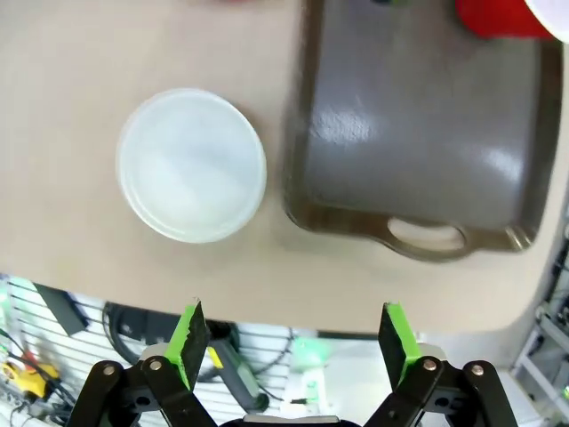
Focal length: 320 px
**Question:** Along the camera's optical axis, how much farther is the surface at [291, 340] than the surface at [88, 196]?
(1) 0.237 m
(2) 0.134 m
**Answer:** (1) 0.237 m

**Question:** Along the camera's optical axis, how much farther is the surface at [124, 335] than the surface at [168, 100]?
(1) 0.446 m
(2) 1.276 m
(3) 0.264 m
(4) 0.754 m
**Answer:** (3) 0.264 m

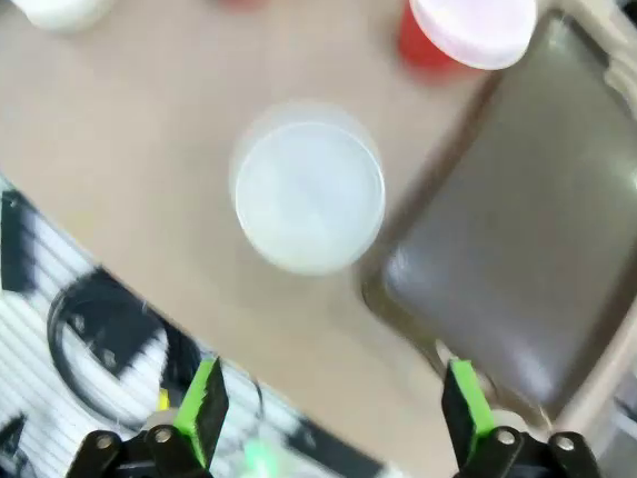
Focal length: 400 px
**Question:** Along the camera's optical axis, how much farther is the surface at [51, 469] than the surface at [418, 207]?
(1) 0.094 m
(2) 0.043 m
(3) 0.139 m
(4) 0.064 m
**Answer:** (3) 0.139 m

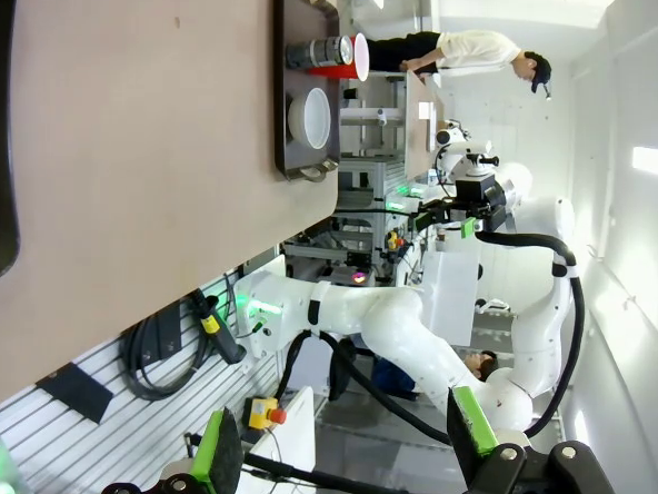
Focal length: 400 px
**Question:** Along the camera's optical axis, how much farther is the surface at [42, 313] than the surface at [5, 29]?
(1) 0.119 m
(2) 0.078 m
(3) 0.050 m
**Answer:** (1) 0.119 m

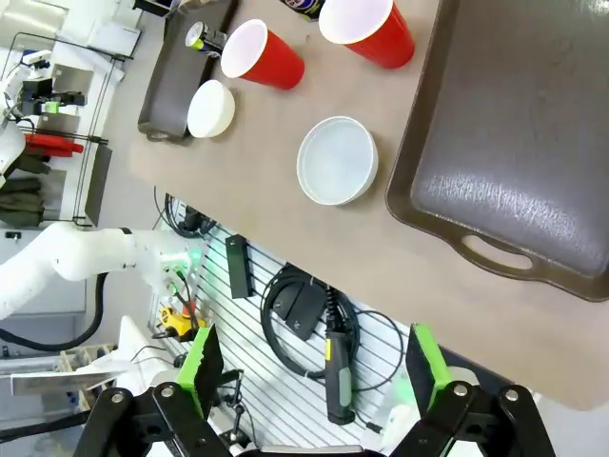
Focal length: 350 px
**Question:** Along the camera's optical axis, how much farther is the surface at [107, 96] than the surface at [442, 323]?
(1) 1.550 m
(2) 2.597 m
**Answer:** (2) 2.597 m

